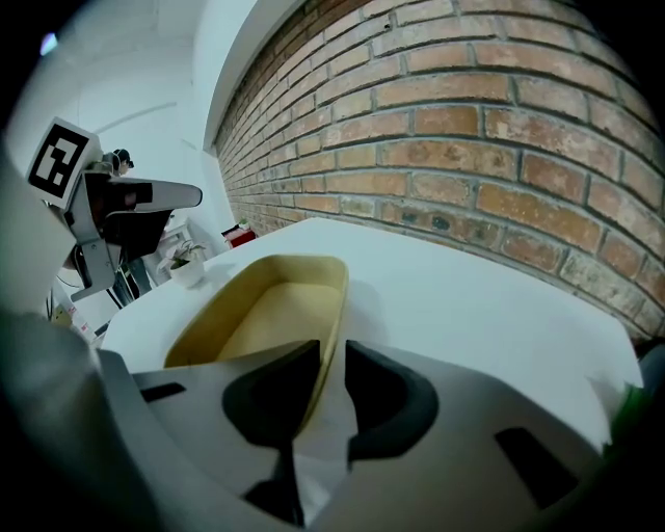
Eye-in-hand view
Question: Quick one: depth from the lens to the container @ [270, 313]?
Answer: 15.8 cm

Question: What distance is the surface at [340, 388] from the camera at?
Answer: 10.1 cm

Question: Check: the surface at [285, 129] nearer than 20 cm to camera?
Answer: no

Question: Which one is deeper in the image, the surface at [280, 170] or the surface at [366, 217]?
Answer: the surface at [280, 170]

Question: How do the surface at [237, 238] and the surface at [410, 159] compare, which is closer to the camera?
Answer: the surface at [410, 159]

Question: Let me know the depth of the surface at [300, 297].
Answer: 17.0 cm

